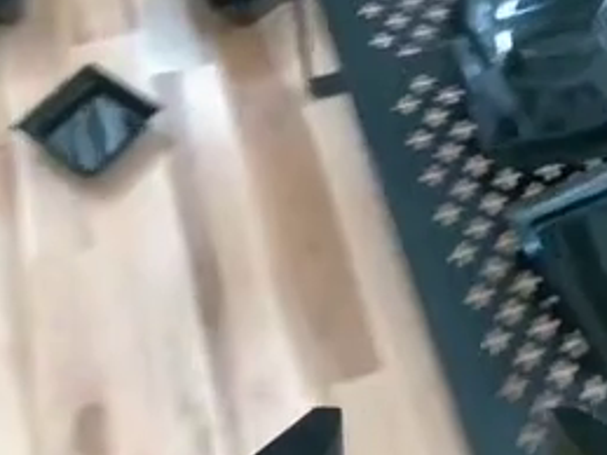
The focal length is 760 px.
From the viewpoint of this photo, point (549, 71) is 26 centimeters away.
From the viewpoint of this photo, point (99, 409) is 39 centimeters away.
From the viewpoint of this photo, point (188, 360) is 40 centimeters away.
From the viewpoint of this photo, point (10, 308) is 43 centimeters away.
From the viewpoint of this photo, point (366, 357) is 39 centimeters away.
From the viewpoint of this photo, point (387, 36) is 30 centimeters away.
